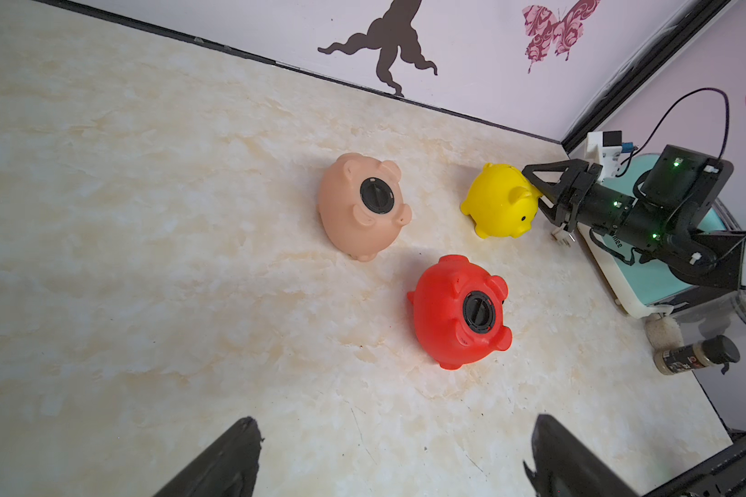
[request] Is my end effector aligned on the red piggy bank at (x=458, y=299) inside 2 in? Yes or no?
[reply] no
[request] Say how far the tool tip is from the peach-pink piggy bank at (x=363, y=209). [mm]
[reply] 263
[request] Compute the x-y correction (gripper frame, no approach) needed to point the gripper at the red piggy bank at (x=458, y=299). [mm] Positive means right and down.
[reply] [+69, +90]
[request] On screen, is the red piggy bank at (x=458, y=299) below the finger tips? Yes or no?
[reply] no
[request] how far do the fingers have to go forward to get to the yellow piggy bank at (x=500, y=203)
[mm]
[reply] 386
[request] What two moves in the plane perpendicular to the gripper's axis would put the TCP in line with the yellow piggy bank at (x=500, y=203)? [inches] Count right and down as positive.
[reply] [+6.4, +1.9]
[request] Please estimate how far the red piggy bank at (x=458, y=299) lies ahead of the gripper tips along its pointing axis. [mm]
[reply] 208
